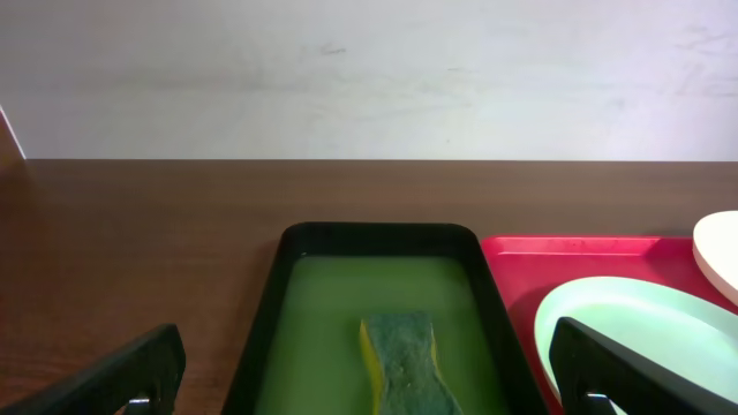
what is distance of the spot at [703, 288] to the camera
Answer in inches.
Depth: 14.1 inches.
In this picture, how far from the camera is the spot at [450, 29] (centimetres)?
Depth: 53.6 centimetres.
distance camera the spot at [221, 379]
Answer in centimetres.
It's roughly 26.7 centimetres from the lens.
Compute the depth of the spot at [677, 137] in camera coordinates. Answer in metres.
0.620 metres, roughly.
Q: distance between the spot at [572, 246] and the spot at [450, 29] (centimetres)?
It's about 34.4 centimetres.
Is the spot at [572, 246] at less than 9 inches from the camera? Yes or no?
No
